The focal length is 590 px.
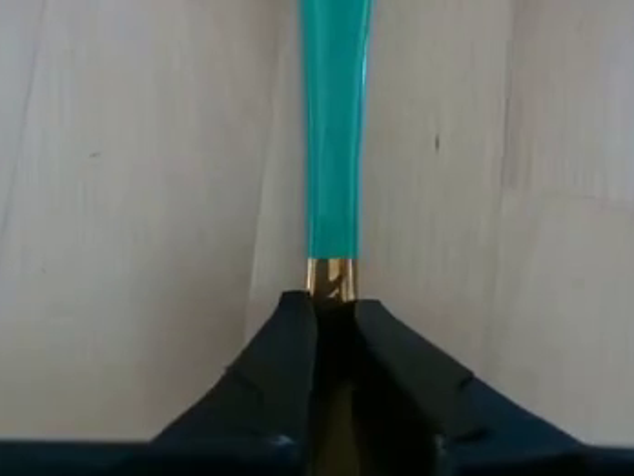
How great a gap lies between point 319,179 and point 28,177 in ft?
0.14

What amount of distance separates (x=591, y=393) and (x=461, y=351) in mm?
23

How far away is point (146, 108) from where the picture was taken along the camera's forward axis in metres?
0.09

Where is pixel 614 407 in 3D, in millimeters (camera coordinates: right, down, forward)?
(46, 27, 98)

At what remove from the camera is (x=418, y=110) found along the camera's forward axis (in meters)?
0.09

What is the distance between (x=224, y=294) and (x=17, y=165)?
3.6cm

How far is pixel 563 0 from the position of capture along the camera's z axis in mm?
98

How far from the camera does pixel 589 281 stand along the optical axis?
0.321 ft

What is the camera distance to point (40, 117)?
82mm

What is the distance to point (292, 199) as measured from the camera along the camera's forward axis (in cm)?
8.8

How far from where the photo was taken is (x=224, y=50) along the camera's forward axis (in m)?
0.09

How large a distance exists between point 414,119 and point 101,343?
57mm

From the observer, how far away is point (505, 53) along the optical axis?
0.311 ft

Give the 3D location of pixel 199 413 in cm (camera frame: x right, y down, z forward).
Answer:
(-1.3, 1.9, 6.5)

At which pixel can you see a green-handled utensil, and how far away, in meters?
(330, 77), 0.089 meters
